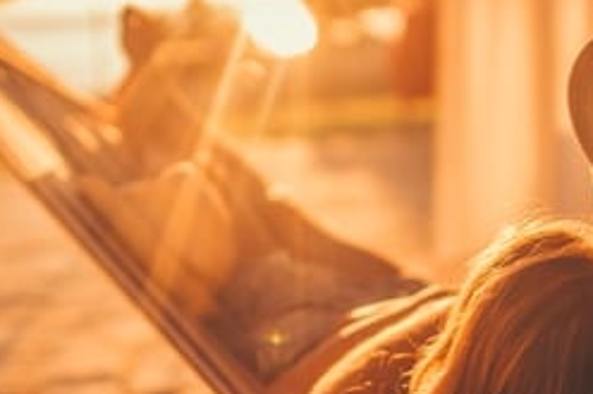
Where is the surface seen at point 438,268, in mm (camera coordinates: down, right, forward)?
(286, 568, 4141)

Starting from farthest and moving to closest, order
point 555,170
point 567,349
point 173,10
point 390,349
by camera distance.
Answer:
point 555,170
point 173,10
point 390,349
point 567,349

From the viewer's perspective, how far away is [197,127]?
2452mm

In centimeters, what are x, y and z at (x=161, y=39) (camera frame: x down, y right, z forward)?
(-40, -34, 262)

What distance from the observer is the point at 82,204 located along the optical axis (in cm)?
197

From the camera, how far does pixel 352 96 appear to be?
13093 mm

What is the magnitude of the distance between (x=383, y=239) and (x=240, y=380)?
10.7 feet

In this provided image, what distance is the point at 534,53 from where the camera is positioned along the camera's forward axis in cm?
363

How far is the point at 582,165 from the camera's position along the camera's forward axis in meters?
3.61

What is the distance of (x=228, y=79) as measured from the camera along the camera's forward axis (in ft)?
8.45

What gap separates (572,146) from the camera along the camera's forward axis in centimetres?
369

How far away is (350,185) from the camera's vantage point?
6.36 m

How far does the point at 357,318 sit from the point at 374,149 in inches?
246

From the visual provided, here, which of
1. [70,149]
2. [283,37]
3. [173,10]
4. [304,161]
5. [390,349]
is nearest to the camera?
[390,349]

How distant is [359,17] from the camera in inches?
532

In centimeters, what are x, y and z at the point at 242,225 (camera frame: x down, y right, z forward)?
(6, -11, 219)

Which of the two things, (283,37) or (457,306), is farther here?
(283,37)

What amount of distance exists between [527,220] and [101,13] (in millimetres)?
8460

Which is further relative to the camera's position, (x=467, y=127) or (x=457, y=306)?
(x=467, y=127)

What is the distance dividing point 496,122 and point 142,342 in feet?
4.90

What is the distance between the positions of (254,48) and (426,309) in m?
1.29

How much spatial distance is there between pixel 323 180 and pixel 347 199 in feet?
2.21

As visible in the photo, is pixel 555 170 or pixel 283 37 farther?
pixel 555 170
